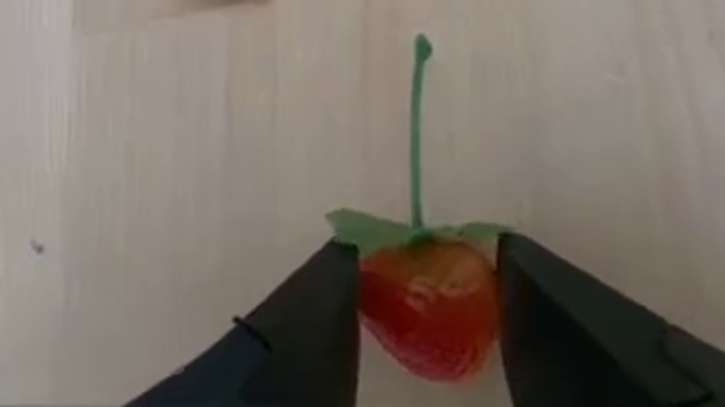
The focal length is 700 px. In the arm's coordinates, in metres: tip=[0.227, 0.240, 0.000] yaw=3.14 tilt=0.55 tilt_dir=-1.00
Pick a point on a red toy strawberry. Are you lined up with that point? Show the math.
Red toy strawberry: at (427, 319)
Where the gripper would land: (425, 262)
Offset right in the picture ≈ 0.001 m
Offset up in the picture ≈ -0.008 m
Picture right, in the arm's axes = (cos(yaw), sin(yaw)) = (cos(3.14), sin(3.14)) = (-1.000, 0.002)
Picture up, in the arm's axes = (-sin(yaw), cos(yaw)) = (-0.002, -1.000)
Move = offset right × picture right + offset up × picture up = 0.001 × (-1.000, 0.002) + (-0.008) × (-0.002, -1.000) = (-0.001, 0.008) m
Target = tip + move = (0.227, 0.240) + (-0.001, 0.008) = (0.226, 0.248) m
Length of the move = √((-0.001)² + 0.008²) = 0.008 m
Lined up (within 0.02 m)? 0.008 < 0.02, so yes
